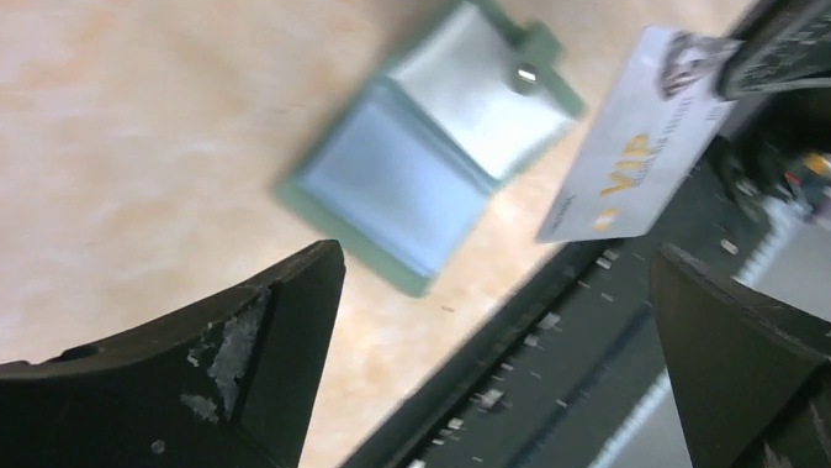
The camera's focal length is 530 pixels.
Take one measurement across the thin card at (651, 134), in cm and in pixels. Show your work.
True size ≈ 8.1 cm
Edges: (594, 238), (705, 37)
Size in pixels = √((705 - 594)² + (238 - 37)²) = 230 px
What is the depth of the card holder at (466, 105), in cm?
31.0
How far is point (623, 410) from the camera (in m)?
0.401
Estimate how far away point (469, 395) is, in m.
0.344
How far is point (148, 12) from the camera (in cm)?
24.3
